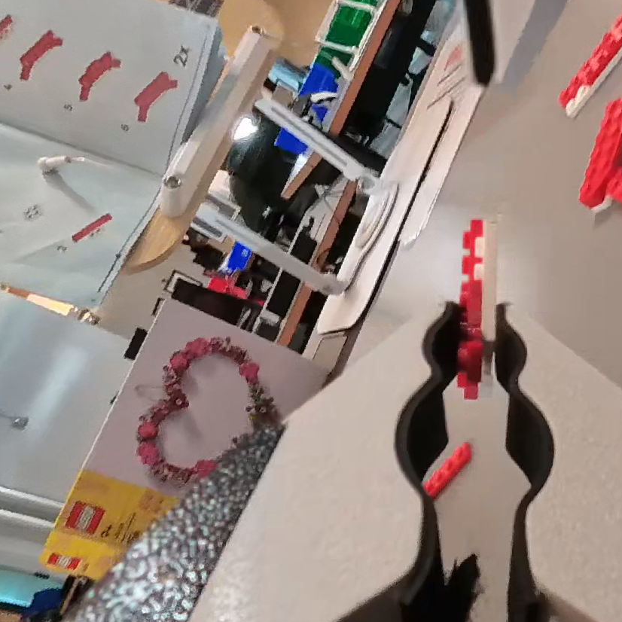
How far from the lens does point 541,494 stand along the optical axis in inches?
2.98

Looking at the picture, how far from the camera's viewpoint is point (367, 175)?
25.34 inches

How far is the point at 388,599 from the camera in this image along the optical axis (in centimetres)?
6.6

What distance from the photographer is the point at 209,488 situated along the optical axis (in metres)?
0.088

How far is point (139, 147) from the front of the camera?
20.39 inches

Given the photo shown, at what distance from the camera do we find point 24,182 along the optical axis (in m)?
0.508
